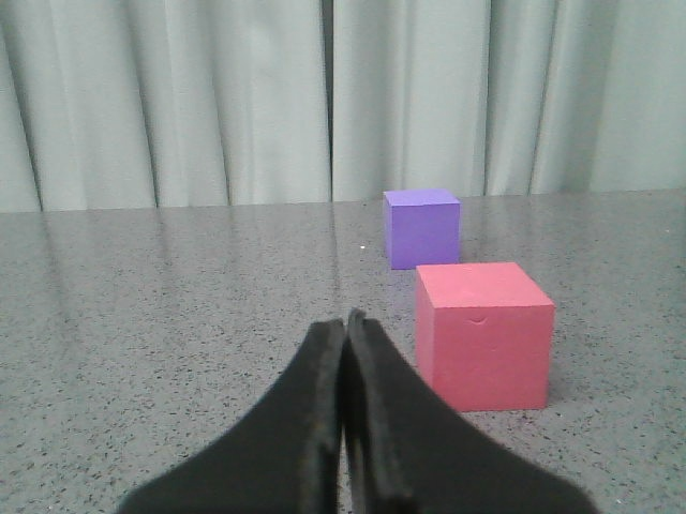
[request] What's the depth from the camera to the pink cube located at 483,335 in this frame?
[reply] Approximately 26.2 cm
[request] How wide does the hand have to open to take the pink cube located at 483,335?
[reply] Approximately 7.7 cm
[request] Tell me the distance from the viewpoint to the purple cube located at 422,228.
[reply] Approximately 46.2 cm
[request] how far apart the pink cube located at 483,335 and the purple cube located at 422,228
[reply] Approximately 20.7 cm
